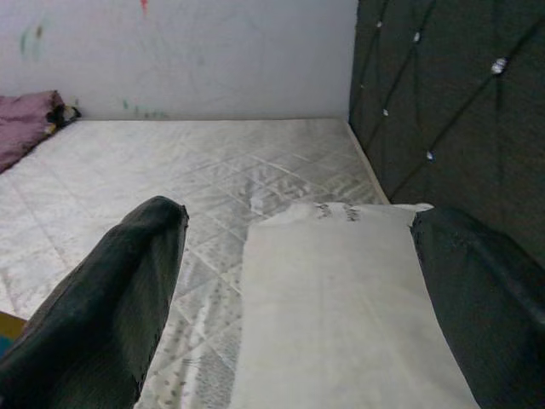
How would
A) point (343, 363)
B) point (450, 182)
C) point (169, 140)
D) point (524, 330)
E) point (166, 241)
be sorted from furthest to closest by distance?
point (169, 140) > point (450, 182) > point (343, 363) > point (166, 241) > point (524, 330)

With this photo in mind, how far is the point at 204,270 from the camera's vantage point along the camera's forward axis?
0.647 metres

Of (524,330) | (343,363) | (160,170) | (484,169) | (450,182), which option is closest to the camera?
(524,330)

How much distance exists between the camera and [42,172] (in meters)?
0.979

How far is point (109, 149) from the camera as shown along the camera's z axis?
3.635 feet

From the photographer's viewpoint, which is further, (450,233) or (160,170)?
(160,170)

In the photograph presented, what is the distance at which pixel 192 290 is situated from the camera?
0.606 m

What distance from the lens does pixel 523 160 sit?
0.379 meters

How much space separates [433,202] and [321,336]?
0.359m

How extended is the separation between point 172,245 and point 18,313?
64.1 centimetres

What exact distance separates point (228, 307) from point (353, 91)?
0.881 m

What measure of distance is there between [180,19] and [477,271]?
130.6 centimetres

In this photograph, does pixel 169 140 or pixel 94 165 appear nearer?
pixel 94 165

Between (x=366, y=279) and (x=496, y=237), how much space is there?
1.093 feet

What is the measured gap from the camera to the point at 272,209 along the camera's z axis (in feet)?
2.672

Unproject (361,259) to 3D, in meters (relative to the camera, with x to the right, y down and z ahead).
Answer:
(0.109, 0.071, 0.427)

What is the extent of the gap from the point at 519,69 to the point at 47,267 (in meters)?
0.802

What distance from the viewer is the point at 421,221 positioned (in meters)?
0.100

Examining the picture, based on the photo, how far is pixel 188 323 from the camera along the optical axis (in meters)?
0.548

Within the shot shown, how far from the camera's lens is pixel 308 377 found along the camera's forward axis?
12.37 inches

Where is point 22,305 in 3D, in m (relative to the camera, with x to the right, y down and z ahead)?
(-0.419, 0.173, 0.581)

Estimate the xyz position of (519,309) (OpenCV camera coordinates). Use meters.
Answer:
(0.044, 0.019, 0.062)

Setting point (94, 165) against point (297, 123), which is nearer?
point (94, 165)
